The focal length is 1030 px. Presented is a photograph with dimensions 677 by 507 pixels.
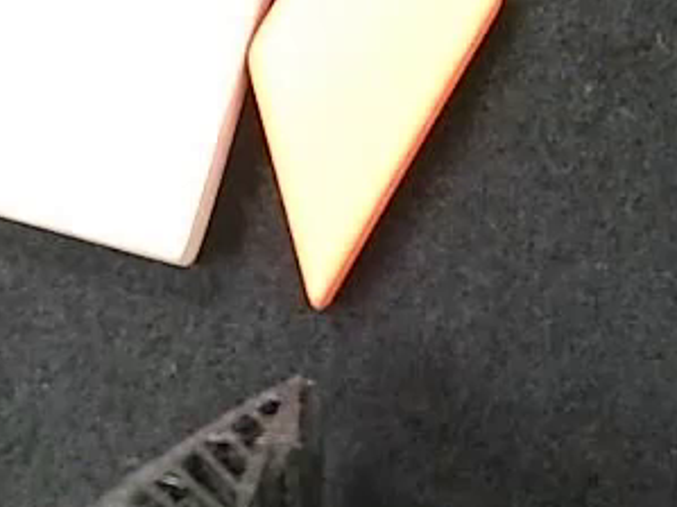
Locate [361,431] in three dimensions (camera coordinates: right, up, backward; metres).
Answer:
(0.003, -0.023, -0.133)

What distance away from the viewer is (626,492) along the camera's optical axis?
0.130 metres

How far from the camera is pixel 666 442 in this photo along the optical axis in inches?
5.16

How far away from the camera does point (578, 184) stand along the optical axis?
0.442 ft

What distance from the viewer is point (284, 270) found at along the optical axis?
13.6 centimetres

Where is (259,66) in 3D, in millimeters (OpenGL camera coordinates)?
(-10, 24, -133)

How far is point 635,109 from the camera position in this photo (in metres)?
0.135

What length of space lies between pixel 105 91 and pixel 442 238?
0.159ft

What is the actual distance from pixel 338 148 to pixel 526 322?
0.033 meters

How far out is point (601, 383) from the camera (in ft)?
0.432

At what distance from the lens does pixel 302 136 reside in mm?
130

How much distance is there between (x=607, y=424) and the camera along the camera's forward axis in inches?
5.16

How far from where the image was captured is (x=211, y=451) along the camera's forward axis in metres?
0.111

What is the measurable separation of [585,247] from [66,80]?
0.236 ft

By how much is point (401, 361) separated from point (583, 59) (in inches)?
1.85

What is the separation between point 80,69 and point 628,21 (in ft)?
0.240

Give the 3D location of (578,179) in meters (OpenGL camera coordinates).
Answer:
(0.032, 0.010, -0.135)

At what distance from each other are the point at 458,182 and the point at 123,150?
0.044m
